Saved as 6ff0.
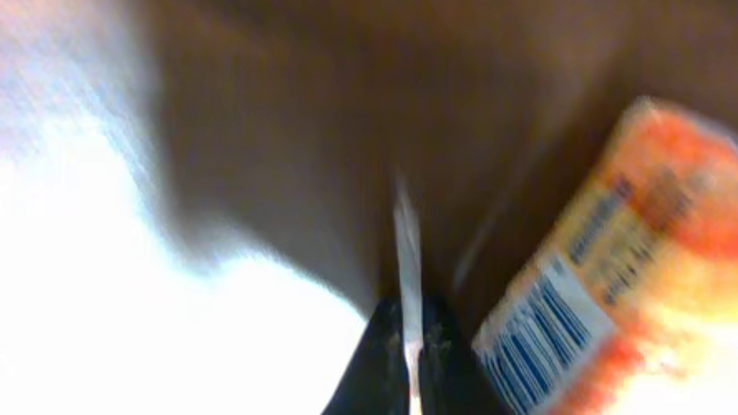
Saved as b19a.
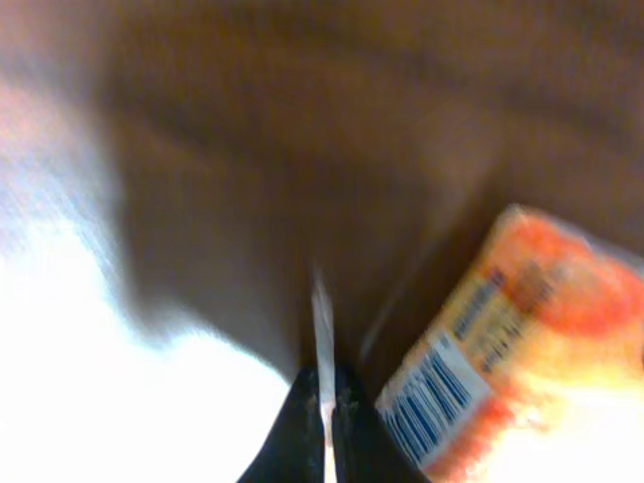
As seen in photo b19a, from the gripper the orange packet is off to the right.
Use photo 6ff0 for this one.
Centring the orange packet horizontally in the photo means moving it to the left.
